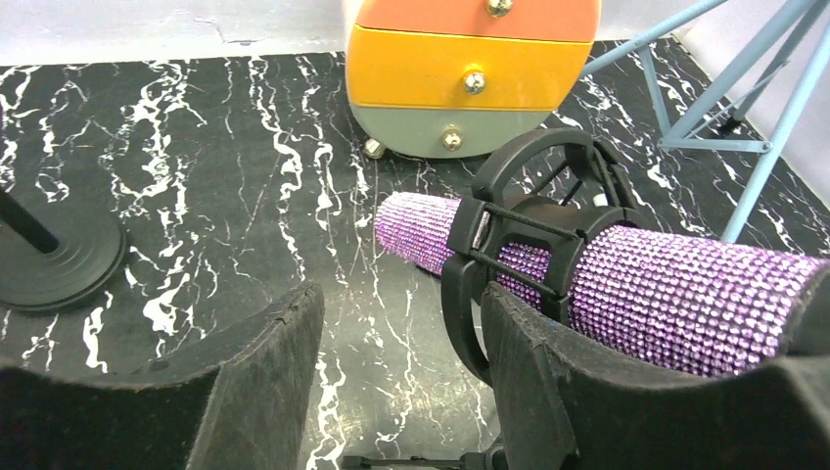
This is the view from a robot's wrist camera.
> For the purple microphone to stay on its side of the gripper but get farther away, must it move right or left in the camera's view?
right
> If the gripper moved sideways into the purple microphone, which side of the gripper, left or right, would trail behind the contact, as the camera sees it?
left
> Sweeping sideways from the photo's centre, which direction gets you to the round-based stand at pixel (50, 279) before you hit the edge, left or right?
left
